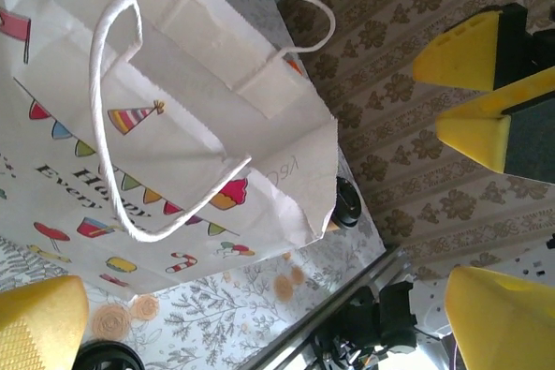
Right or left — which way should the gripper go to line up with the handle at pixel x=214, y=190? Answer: left
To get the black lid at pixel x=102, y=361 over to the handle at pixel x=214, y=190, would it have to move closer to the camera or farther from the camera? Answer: closer
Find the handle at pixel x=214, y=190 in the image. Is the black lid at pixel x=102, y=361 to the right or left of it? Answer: left
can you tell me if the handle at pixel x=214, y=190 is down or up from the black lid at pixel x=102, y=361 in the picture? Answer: up
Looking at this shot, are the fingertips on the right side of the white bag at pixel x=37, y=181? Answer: yes
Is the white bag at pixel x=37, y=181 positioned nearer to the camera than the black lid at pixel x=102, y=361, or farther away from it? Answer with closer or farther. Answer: closer
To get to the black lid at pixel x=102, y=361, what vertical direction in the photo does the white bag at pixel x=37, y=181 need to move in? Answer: down
